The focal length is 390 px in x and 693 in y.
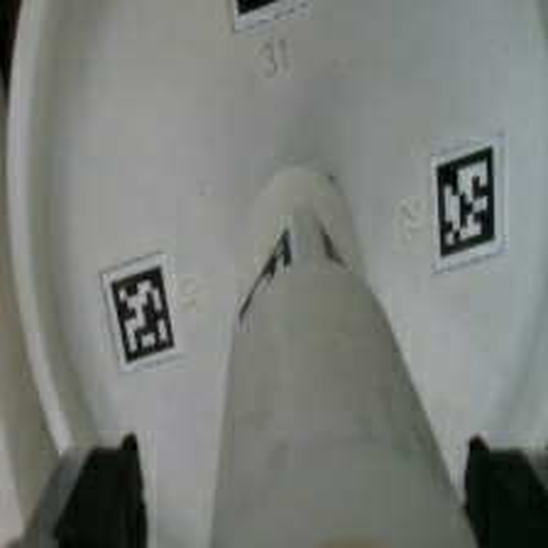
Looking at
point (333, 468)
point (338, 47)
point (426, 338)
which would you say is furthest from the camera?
point (426, 338)

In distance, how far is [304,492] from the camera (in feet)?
0.172

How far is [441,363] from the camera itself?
155mm

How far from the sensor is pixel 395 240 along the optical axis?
146mm

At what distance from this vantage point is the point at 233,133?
0.454 ft

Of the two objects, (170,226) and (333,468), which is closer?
(333,468)

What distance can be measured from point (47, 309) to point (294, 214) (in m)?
0.098

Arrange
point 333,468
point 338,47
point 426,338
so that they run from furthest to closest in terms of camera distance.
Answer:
point 426,338
point 338,47
point 333,468

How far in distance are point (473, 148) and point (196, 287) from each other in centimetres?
10.6

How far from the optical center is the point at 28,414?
143 millimetres

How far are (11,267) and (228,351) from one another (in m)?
0.079

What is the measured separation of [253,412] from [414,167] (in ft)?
0.328

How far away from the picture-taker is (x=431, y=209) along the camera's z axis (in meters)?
0.143

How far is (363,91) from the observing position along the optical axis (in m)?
0.135

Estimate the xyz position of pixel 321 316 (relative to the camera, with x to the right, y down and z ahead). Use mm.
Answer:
(8, 5, 72)

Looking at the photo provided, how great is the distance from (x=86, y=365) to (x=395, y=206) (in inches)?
4.97

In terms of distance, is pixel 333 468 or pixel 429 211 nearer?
pixel 333 468

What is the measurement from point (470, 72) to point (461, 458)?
0.290ft

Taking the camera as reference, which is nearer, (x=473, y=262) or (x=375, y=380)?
(x=375, y=380)

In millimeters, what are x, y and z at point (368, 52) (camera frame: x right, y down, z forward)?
(31, -42, 132)

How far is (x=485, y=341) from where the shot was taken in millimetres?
153

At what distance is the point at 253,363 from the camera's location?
7.2 cm

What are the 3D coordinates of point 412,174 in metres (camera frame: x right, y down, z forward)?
(0.049, -0.019, 0.141)
